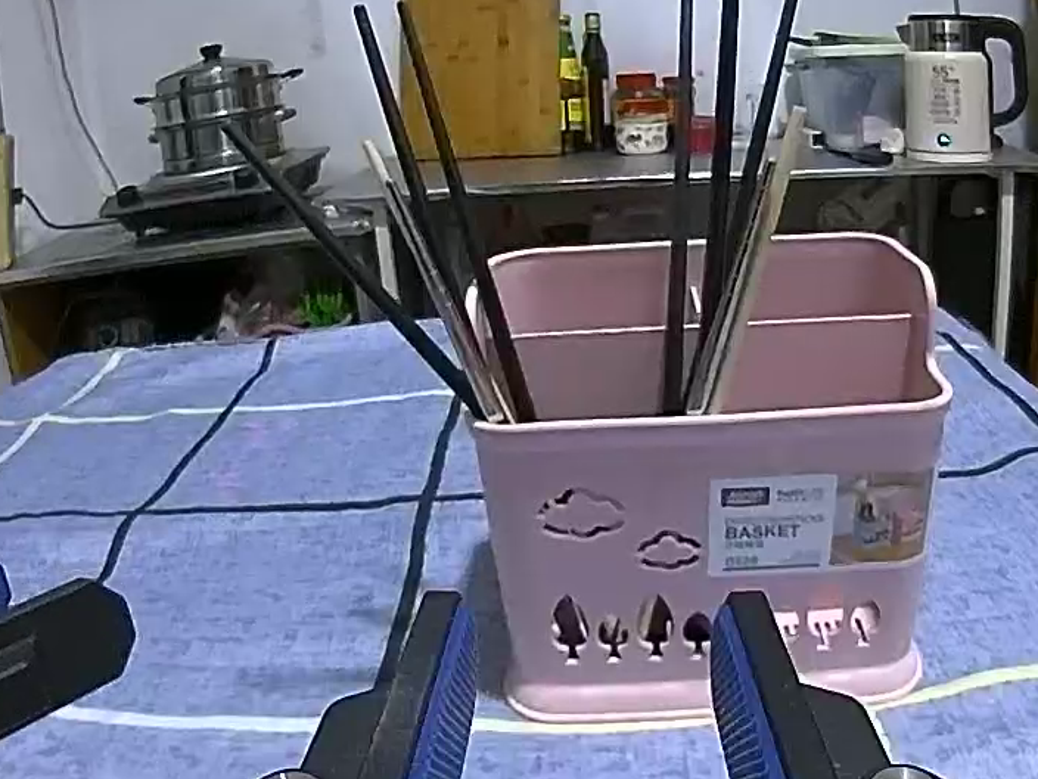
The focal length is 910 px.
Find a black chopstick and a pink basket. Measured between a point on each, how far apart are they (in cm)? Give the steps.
Black chopstick: pixel (499, 326), depth ≈ 28.4 cm
Pink basket: pixel (630, 520), depth ≈ 26.7 cm
Difference in the image plane ≈ 7.1 cm
Depth difference = 28.4 − 26.7 = 1.7 cm
Straight-line distance = √(difference in the image plane² + depth difference²) = √(7.1² + 1.7²) = 7.3 cm
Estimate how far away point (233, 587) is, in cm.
37.9
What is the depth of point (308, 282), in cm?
141.3
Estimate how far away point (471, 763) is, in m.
0.27
